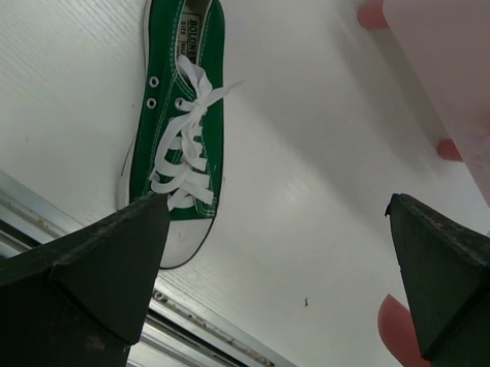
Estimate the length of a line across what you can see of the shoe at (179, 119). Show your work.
Actual span ≈ 7.0 cm
Opposite edges: (140, 114), (222, 126)
Span in the image = √((222 - 140)² + (126 - 114)²) = 83 px
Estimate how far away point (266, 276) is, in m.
0.469
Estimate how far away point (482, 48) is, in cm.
30.2
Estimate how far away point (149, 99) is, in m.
0.325
